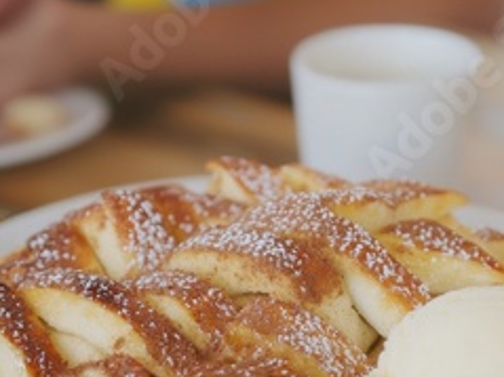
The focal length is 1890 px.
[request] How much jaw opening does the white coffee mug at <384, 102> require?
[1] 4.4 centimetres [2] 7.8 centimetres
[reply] [2]
